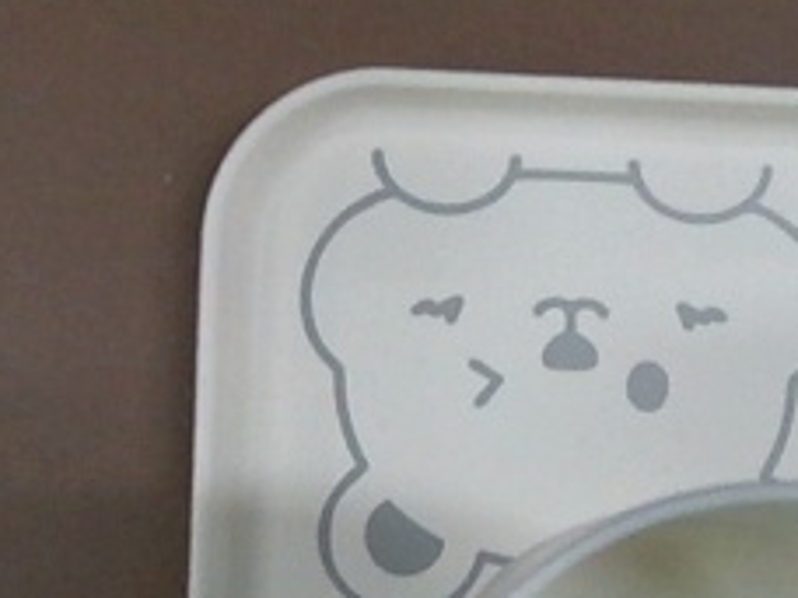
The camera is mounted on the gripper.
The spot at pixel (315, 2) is 0.0 centimeters above the table.
